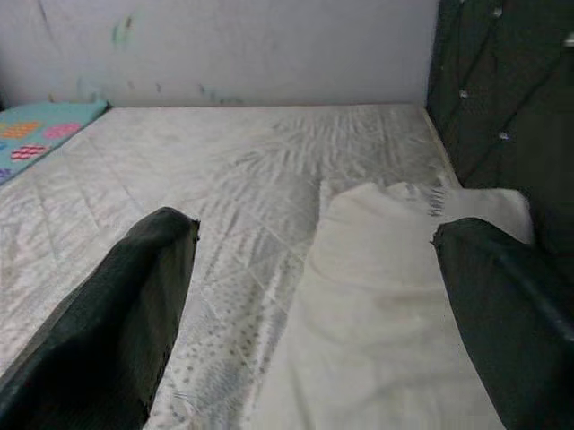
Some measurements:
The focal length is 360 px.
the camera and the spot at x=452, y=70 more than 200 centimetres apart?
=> No
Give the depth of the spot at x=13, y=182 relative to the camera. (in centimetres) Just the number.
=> 100.4
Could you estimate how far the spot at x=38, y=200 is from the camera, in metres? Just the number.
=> 0.907
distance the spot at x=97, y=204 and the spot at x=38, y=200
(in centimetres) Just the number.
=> 17.3
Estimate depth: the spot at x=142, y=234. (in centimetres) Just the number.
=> 7.8
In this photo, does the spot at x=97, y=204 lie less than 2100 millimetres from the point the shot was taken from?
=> Yes
